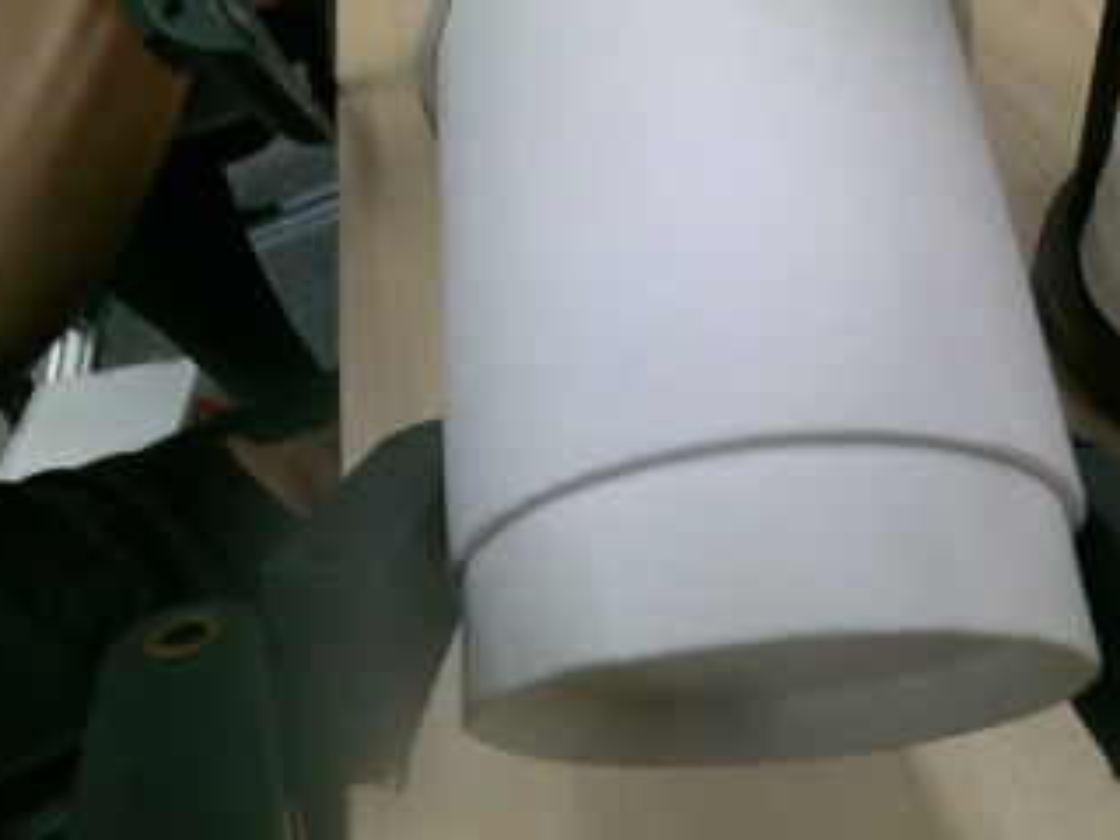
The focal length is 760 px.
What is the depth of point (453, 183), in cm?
8.0
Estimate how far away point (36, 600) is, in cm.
24.5
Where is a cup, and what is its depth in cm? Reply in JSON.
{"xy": [743, 351], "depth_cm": 5.6}
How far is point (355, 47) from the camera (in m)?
0.345
